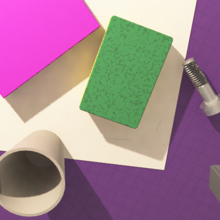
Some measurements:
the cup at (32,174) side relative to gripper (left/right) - Left
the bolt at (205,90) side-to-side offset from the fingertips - 117 mm right
